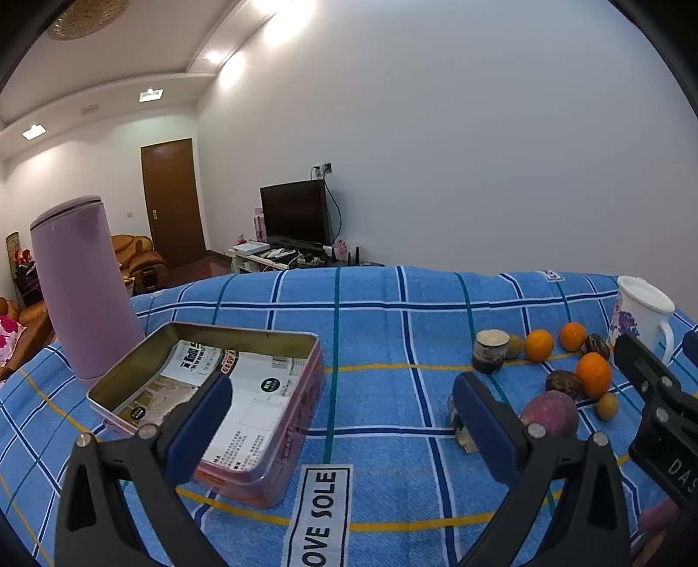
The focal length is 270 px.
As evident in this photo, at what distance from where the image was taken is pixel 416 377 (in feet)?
0.785

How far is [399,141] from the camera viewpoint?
49.37 inches

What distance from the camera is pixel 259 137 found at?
213.7cm

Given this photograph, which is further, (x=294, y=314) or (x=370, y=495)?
(x=294, y=314)

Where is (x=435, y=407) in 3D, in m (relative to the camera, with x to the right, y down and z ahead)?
(0.079, 0.092, 0.203)

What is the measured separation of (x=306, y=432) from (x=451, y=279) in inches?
9.62

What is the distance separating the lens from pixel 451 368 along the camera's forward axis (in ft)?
0.821

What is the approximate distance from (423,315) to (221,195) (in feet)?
11.748

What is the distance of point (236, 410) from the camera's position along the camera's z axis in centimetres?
21.5

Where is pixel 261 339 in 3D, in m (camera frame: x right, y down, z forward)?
(-0.082, 0.042, 0.263)

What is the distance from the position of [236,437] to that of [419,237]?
139.1cm

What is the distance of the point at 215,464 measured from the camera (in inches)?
4.62

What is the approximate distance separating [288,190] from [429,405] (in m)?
1.916

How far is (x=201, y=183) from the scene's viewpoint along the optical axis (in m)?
3.615

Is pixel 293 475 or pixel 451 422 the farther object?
pixel 451 422

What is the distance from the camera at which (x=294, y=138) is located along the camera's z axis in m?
1.812

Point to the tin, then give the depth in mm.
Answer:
(301, 384), 189 mm

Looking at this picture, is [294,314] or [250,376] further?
[294,314]
